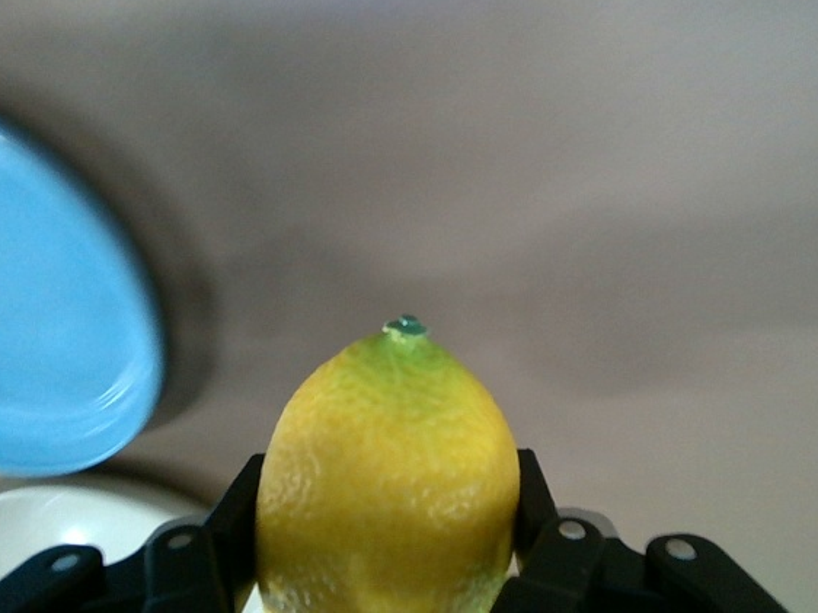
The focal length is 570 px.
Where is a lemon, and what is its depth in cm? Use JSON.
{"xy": [389, 488], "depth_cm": 11.0}
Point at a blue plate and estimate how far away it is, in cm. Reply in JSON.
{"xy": [63, 339], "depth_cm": 26.4}
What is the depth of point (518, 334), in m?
0.24
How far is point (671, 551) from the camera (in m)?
0.10
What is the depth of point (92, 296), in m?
0.24
